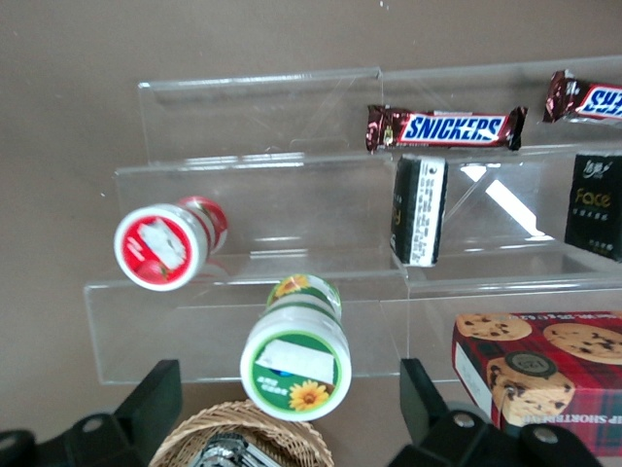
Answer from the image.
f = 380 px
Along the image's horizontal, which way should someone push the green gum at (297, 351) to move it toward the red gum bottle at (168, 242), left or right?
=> left
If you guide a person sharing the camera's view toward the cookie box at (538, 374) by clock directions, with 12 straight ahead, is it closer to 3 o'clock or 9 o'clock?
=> 3 o'clock
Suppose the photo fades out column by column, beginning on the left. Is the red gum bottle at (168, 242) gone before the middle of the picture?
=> yes
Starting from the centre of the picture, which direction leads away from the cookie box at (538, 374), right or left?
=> left
